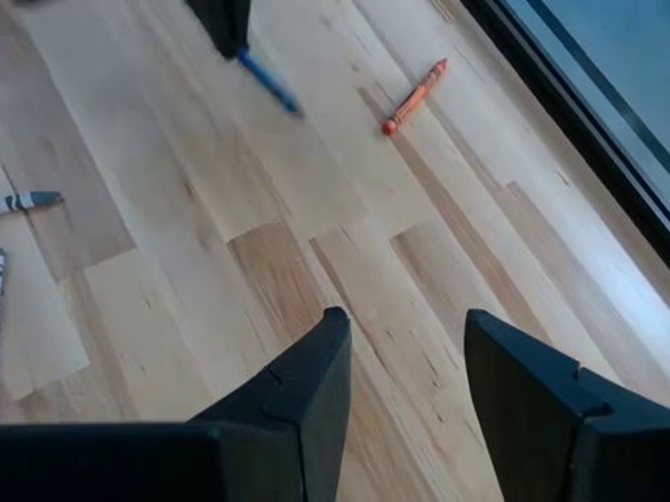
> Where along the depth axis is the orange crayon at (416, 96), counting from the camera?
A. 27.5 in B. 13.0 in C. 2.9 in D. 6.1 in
B
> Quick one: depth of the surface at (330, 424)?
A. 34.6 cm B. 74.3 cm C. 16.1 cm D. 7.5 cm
D
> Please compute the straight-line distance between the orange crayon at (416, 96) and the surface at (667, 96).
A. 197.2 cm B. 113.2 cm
A
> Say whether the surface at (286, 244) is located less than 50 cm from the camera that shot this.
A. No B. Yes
B
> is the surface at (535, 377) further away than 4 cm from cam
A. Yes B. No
A
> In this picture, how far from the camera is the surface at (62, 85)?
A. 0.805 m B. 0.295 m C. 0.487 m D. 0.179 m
B
